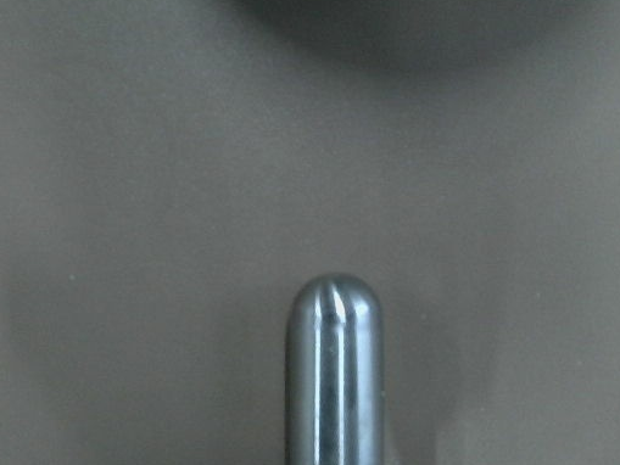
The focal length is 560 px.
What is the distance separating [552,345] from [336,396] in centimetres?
6.6

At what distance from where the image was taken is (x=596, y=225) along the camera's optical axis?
0.17 m

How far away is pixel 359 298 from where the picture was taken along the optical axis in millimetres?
161

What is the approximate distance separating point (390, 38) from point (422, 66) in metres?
0.01

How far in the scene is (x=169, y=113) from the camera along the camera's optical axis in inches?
6.15

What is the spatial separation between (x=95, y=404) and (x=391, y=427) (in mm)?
85

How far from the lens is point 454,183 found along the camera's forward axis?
6.41 inches

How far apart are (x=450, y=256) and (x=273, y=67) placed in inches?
2.91

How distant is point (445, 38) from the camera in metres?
0.16

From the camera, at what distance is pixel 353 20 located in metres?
0.16

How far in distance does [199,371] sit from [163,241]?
1.51 inches

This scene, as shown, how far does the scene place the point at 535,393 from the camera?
16.8 cm

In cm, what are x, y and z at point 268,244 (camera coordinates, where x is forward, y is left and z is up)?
(16.0, 1.2, -0.3)

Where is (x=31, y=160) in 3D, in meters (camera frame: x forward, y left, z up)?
(0.154, 0.077, 0.020)

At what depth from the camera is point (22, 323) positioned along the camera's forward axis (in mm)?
155

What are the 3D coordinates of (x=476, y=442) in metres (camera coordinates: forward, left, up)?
(0.168, -0.049, -0.062)

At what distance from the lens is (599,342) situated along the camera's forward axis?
0.17 m

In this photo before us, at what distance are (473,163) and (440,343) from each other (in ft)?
0.17
